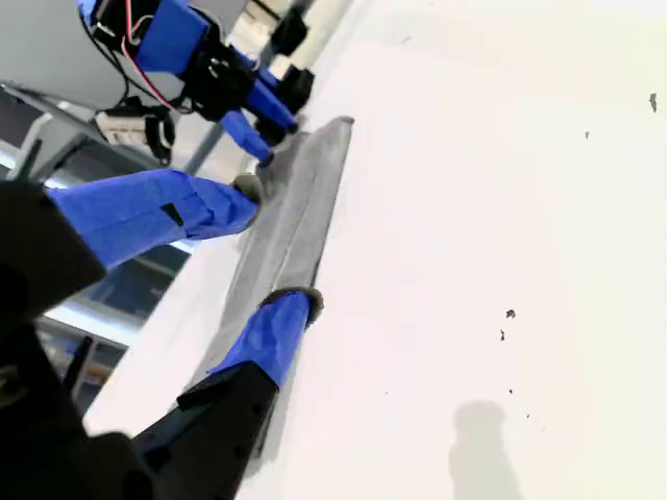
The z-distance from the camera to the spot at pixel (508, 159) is 22.3 centimetres.
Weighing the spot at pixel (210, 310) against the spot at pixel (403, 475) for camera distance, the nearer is the spot at pixel (403, 475).
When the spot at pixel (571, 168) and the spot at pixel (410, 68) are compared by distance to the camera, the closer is the spot at pixel (571, 168).
